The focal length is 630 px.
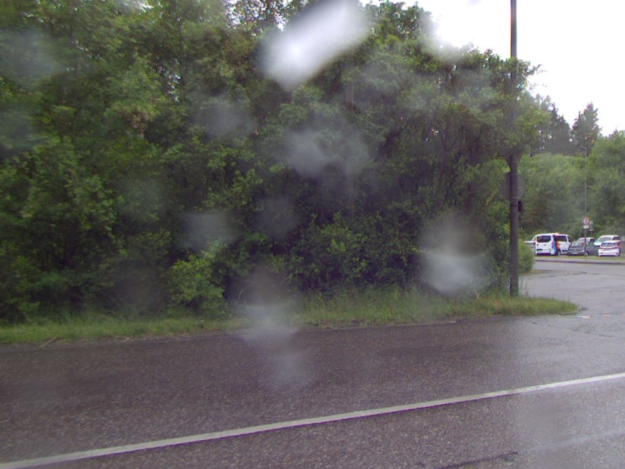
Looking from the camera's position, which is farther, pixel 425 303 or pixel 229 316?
pixel 425 303

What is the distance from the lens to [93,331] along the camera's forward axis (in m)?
8.48

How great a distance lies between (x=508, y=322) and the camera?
32.0 ft

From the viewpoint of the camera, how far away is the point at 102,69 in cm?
1066

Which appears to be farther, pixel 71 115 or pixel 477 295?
pixel 477 295

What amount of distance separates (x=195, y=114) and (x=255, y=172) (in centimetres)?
139

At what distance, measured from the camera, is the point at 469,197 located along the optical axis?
41.5 feet

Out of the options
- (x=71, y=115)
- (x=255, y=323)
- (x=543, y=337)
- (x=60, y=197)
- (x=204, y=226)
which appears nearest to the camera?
(x=543, y=337)

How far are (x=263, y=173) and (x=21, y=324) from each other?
455 centimetres

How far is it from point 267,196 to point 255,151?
0.95 m

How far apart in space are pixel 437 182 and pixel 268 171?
12.1 ft

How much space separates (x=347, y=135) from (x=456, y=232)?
2.92 metres

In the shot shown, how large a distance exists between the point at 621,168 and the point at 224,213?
74.3 meters

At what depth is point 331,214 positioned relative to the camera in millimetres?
11082

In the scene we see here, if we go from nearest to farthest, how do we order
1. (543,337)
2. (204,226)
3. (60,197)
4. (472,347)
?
(543,337)
(60,197)
(204,226)
(472,347)

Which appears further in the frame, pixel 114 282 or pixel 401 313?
pixel 114 282

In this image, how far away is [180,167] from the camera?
11953 mm

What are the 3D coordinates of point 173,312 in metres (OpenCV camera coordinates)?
(-2.12, 1.16, 10.01)

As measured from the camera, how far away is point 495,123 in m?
12.3

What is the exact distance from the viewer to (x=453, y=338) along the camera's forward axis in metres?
12.2

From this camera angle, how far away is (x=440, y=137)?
1188 cm

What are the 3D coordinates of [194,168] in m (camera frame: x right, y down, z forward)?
(-1.86, -1.03, 10.34)

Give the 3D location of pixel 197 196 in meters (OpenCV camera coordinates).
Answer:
(-1.96, -0.63, 11.13)
